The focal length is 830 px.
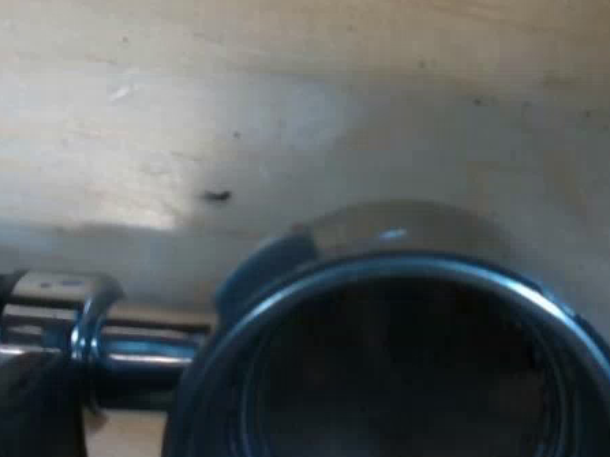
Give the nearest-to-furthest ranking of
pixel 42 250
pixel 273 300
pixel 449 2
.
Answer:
pixel 273 300
pixel 449 2
pixel 42 250

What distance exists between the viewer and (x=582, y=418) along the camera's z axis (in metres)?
0.111

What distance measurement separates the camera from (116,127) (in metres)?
0.133

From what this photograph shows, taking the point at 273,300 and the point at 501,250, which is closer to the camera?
the point at 273,300

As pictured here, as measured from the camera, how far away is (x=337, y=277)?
96mm

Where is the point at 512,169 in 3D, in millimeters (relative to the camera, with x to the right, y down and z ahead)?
(31, -9, 124)

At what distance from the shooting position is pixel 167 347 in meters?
0.120

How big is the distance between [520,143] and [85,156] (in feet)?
0.224

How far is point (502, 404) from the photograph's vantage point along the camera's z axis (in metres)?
0.126

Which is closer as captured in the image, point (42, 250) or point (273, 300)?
point (273, 300)

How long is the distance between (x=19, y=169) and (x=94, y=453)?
0.169 ft

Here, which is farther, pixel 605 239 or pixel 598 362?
pixel 605 239

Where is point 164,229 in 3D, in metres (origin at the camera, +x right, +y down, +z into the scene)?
(-0.023, 0.000, 0.137)

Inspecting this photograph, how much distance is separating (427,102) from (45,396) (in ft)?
0.218

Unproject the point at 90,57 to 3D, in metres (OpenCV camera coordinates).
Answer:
(-0.033, -0.026, 0.131)

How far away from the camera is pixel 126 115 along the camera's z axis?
0.132 m

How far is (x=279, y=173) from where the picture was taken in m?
0.131

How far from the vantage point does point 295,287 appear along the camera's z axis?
97 mm

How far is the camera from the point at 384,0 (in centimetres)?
12.1

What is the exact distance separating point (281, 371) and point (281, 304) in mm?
30

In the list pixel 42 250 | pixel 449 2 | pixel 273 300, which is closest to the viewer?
pixel 273 300

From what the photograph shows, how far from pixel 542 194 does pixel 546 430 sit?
0.035 metres
